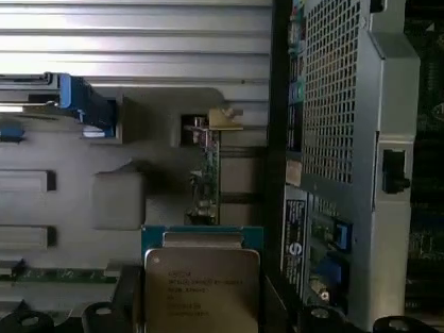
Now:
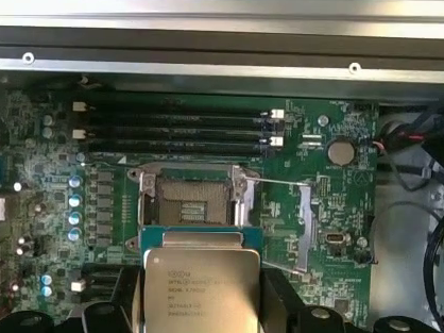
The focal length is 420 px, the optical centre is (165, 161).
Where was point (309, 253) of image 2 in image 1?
out of view
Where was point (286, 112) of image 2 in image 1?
out of view
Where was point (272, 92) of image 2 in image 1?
out of view
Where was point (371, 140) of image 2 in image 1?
out of view
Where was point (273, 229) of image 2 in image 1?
out of view
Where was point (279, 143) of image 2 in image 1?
out of view
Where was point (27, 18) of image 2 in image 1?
out of view
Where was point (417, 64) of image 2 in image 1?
out of view
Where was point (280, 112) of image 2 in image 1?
out of view
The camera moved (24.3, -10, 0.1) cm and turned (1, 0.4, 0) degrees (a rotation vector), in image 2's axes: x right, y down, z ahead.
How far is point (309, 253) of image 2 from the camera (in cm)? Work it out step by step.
Match in image 1: out of view, so can't triangulate
Depth ≈ 33.5 cm
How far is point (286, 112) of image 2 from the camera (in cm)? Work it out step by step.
Match in image 1: out of view, so can't triangulate
Depth ≈ 33.1 cm
